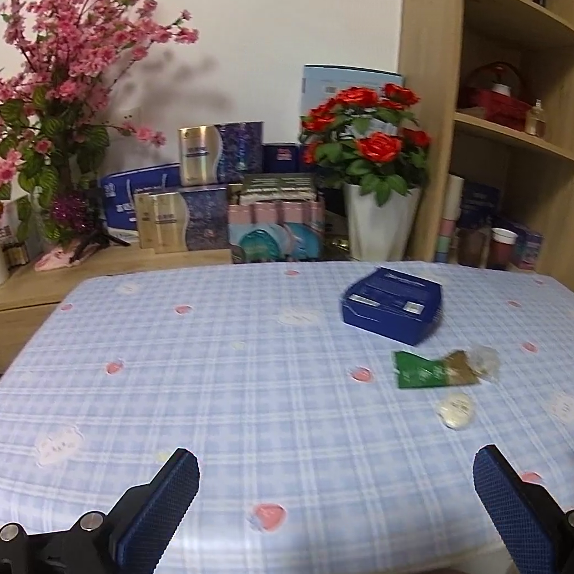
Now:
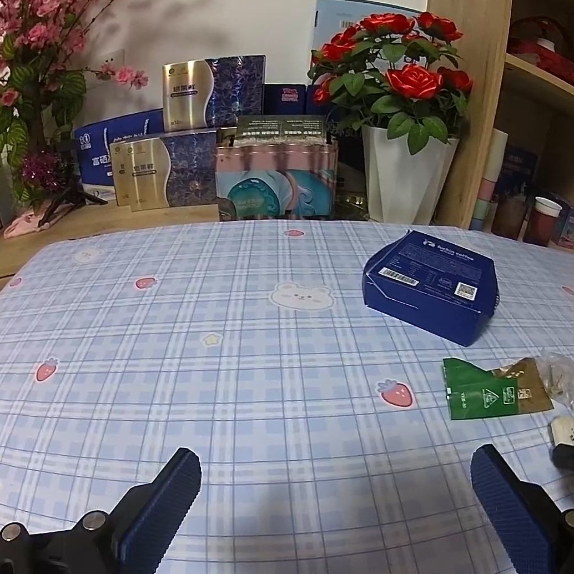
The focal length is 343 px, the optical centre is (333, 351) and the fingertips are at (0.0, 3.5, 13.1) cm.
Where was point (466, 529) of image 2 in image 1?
[405, 449]
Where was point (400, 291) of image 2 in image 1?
[366, 310]
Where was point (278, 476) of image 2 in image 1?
[284, 418]
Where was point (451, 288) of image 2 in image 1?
[402, 306]
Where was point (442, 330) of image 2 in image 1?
[396, 336]
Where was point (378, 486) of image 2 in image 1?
[348, 423]
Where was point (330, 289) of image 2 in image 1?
[318, 312]
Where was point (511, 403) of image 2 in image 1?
[442, 378]
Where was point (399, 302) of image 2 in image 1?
[365, 318]
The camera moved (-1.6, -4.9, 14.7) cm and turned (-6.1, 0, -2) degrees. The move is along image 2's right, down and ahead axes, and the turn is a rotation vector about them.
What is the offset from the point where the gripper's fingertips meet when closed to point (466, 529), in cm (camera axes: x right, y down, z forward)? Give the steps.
Match in image 1: (405, 449)
Lens distortion: too large to triangulate
Depth by eye ≈ 18.4 cm
Right of the camera ≈ 8.4 cm
Down from the camera ≈ 11.3 cm
From the fingertips = (right, down, depth) − fingertips = (8.4, 11.3, 18.4) − (0.0, 3.5, 13.1) = (8.4, 7.8, 5.3) cm
If I closed now, would that point be between the fingertips? no
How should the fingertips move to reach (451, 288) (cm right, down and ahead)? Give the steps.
Match in image 1: (402, 306)
Lens distortion: too large to triangulate
Depth by eye ≈ 32.7 cm
Right of the camera ≈ 11.8 cm
Down from the camera ≈ -6.3 cm
From the fingertips = (right, down, depth) − fingertips = (11.8, -6.3, 32.7) − (0.0, 3.5, 13.1) = (11.8, -9.8, 19.6) cm
If I closed now, would that point be between the fingertips? no
